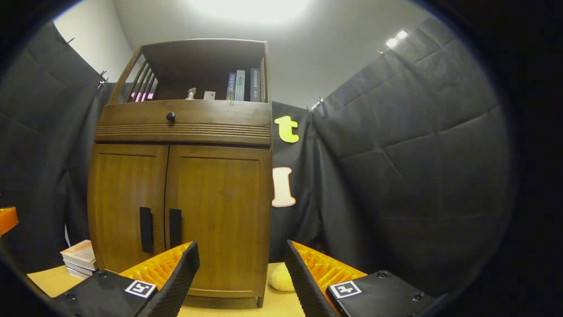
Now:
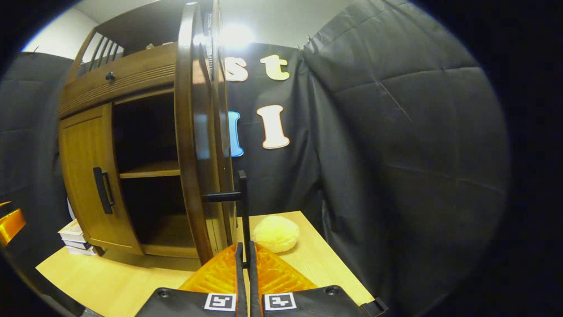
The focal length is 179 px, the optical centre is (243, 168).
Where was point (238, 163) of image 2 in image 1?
hidden
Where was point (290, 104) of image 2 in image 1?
[298, 167]
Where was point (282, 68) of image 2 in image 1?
[293, 130]
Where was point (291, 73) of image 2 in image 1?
[300, 136]
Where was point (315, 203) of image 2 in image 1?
hidden
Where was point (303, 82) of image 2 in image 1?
[310, 145]
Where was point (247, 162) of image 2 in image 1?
hidden
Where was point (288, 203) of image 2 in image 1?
hidden
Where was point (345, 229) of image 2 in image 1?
hidden
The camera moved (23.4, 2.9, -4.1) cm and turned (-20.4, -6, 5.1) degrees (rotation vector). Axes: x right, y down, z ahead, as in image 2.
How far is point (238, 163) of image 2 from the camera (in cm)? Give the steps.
In image 1: hidden, so can't triangulate
Depth by eye ≈ 136.2 cm
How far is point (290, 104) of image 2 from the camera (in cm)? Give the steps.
In image 1: (298, 167)
Lens distortion: too large to triangulate
Depth by eye ≈ 132.7 cm
